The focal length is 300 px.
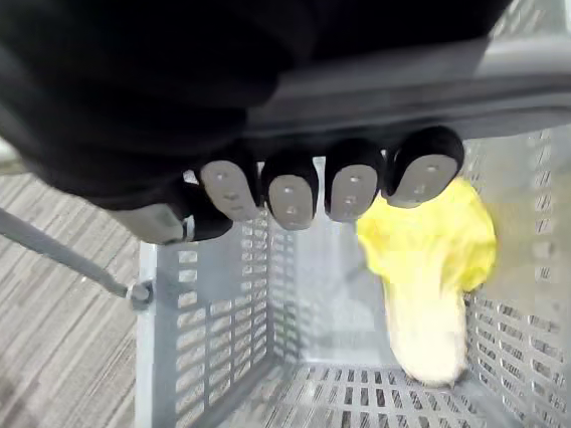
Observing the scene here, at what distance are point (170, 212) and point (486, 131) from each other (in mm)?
85

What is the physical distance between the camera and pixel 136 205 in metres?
0.078

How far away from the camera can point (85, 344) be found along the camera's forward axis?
782mm

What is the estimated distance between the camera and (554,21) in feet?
0.466

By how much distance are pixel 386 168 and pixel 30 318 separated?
113.0 centimetres

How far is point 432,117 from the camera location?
0.069m

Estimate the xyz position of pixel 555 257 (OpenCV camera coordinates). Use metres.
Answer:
(0.125, 0.020, 0.139)

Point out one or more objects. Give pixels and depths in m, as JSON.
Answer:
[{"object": "basket handle", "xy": [535, 72], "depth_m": 0.056}]

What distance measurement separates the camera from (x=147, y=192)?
0.074 meters

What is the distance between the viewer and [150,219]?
86 mm

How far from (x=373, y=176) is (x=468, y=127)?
0.024 meters

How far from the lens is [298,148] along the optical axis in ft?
0.282

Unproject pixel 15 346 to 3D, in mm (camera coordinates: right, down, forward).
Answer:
(-758, 371, 824)

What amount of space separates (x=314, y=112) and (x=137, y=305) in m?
0.159

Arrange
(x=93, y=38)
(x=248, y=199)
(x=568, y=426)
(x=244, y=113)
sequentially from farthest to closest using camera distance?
(x=568, y=426) → (x=248, y=199) → (x=244, y=113) → (x=93, y=38)

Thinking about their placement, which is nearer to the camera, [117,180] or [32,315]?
[117,180]

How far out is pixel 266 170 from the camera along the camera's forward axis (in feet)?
0.280

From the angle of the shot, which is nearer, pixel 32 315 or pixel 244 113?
pixel 244 113
